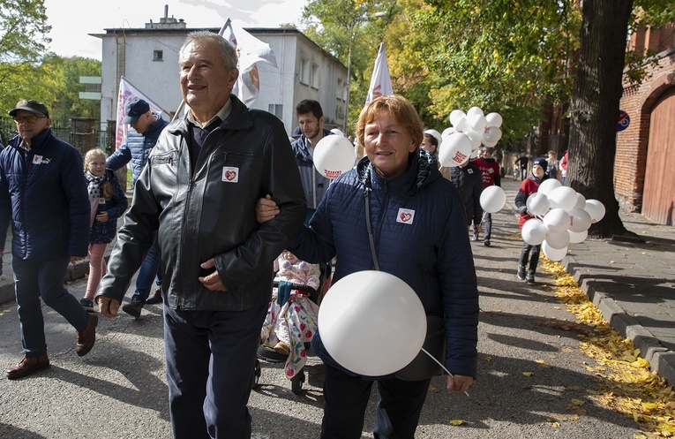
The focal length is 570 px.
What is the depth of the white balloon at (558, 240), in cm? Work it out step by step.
Edge pixels: (545, 239), (569, 239)
Real size ≈ 29.9 cm
Size in pixels = 569 − 545 = 24 px
Depth = focal length × real size / size in pixels = 570 × 29.9 / 24 = 710.1 cm
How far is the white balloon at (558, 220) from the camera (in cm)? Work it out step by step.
Edge pixels: (542, 220), (570, 220)
Real size ≈ 33.0 cm
Size in pixels = 570 − 542 = 28 px
Depth = focal length × real size / size in pixels = 570 × 33.0 / 28 = 671.8 cm
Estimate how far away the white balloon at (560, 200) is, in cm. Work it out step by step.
Edge pixels: (547, 196), (577, 196)
Real size ≈ 36.1 cm
Size in pixels = 577 − 547 = 30 px
Depth = focal length × real size / size in pixels = 570 × 36.1 / 30 = 685.9 cm
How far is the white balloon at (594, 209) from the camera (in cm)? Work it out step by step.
Edge pixels: (594, 199), (594, 223)
Real size ≈ 32.0 cm
Size in pixels = 223 − 199 = 24 px
Depth = focal length × real size / size in pixels = 570 × 32.0 / 24 = 760.0 cm
